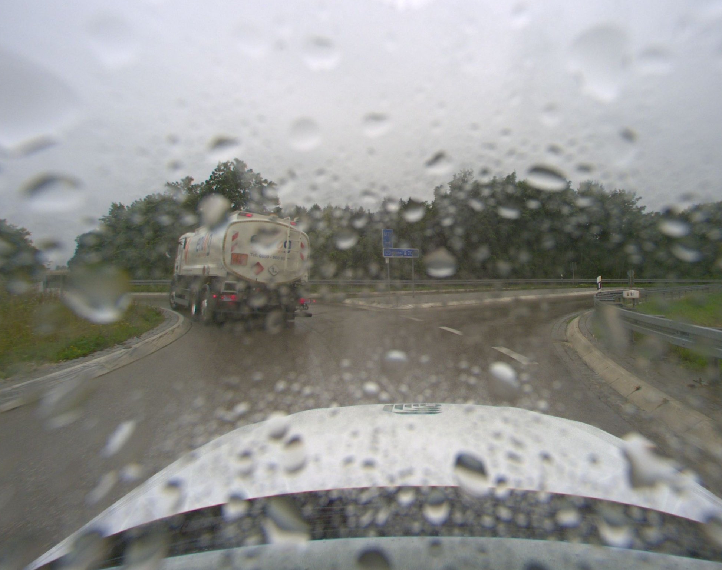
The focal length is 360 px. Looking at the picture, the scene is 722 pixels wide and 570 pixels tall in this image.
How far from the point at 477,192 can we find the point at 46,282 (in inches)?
1366

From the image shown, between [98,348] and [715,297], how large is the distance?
2821 cm

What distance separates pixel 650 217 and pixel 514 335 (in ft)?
150

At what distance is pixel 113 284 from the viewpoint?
27558mm

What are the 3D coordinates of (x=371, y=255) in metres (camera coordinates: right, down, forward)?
(0.66, -1.48, 17.90)

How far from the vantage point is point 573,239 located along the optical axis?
39.8 m

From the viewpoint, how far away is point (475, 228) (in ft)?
115

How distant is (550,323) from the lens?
10.4 m

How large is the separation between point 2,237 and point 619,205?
116 m

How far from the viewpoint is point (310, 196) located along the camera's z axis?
406 inches

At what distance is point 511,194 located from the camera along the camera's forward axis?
1468 inches

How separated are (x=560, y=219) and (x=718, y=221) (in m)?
37.2

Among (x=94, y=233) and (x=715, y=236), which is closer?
(x=715, y=236)

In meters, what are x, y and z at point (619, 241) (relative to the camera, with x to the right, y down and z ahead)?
(33.52, -5.57, 42.35)

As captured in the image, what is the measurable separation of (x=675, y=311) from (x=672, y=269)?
152 feet

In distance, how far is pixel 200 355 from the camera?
29.9ft

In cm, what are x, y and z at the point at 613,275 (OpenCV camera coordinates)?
(3420, -124, 4447)

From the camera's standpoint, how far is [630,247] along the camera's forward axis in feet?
161

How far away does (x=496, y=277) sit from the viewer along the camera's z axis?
3597 cm

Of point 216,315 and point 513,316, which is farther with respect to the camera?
point 513,316

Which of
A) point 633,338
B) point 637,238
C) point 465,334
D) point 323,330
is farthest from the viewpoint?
point 637,238

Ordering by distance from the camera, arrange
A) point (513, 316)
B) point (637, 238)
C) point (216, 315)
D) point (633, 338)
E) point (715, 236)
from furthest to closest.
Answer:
point (715, 236), point (637, 238), point (513, 316), point (216, 315), point (633, 338)

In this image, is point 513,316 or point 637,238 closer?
point 513,316
